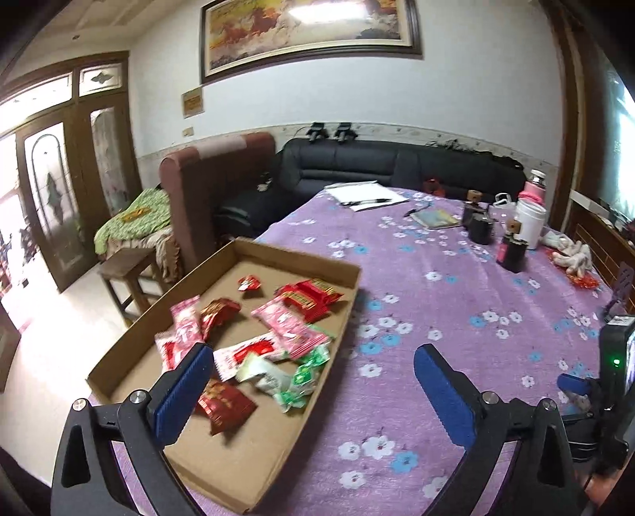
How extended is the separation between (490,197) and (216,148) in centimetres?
173.5

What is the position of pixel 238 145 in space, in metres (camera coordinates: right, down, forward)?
(-0.488, -0.831, 1.377)

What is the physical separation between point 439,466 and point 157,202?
2.62 meters

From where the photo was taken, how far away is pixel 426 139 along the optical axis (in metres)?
1.40

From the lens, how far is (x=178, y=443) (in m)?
0.15

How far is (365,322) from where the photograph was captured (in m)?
0.28

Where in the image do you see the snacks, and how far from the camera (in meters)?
(278, 330), 0.238 meters

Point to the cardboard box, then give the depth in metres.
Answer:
(278, 254), 0.353 metres

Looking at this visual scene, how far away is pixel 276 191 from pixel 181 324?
146.7cm

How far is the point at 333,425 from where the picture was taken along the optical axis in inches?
7.11

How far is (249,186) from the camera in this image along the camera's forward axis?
1.57 metres

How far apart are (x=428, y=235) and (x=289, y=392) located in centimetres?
42.4

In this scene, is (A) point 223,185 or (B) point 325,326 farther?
(A) point 223,185

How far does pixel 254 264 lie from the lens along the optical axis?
14.80 inches

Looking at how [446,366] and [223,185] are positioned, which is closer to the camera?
[446,366]

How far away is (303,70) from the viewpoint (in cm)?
138.4

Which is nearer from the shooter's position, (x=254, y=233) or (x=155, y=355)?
(x=155, y=355)

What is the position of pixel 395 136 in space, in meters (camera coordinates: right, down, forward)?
(0.578, -0.969, 1.465)

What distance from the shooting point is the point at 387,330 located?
10.64 inches
